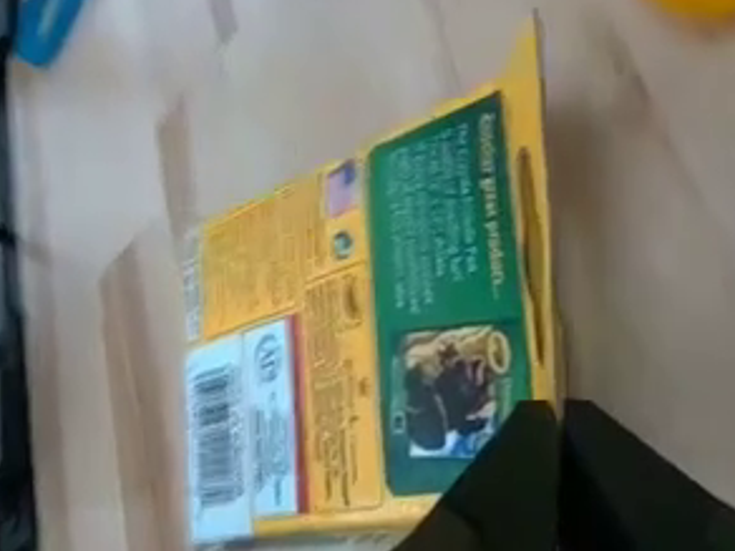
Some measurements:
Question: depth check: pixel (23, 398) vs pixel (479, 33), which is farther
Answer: pixel (23, 398)

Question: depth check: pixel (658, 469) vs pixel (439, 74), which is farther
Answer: pixel (439, 74)

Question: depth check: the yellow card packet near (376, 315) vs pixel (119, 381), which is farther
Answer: pixel (119, 381)

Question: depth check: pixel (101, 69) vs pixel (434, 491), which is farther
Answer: pixel (101, 69)

